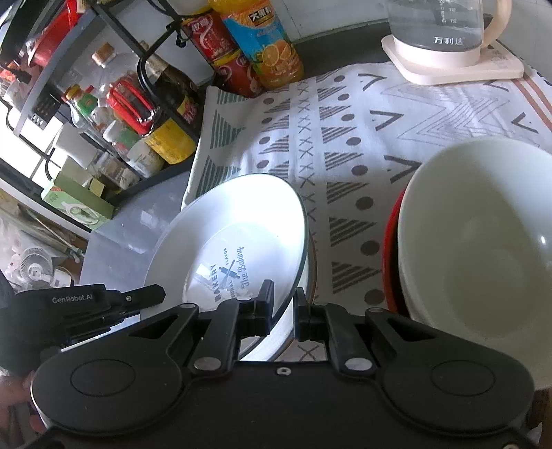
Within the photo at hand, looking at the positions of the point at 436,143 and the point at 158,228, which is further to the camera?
the point at 158,228

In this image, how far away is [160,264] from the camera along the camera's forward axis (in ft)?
0.696

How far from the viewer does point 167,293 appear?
0.660ft

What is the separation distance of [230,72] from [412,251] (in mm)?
410

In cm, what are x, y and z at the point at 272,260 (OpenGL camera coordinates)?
(-0.7, -2.2, -16.9)

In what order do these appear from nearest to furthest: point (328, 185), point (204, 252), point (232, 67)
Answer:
point (204, 252), point (328, 185), point (232, 67)

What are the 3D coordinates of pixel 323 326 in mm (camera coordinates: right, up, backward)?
(16, -37, -92)

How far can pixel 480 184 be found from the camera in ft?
0.437

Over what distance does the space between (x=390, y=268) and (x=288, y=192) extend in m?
0.077

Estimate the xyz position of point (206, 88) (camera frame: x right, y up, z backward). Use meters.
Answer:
(-0.123, 0.225, -0.361)

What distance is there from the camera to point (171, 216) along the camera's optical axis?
1.218 ft

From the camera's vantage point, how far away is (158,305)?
192 millimetres

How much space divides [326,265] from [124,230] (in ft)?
1.296

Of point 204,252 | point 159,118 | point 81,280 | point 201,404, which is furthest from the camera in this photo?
point 81,280

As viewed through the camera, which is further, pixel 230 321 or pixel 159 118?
pixel 159 118

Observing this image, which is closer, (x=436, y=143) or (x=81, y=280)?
(x=436, y=143)

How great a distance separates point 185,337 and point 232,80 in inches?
17.11

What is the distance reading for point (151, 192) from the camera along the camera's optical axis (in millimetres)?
431

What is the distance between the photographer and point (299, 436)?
3.5 centimetres

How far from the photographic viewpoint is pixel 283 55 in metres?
0.340

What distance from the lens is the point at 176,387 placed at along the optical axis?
4.5 centimetres

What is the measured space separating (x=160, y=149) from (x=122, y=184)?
0.518ft

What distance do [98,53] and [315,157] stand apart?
0.343m
